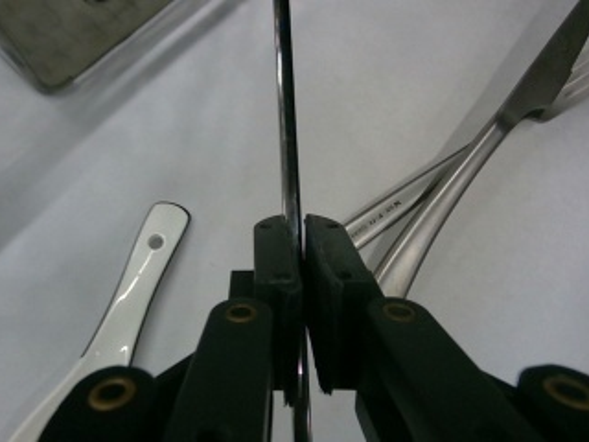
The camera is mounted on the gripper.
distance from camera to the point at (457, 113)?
21.6 cm

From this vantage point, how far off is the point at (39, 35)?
13.9 cm

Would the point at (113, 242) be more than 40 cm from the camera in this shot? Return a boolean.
False

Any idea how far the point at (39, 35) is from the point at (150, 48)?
5.5 cm

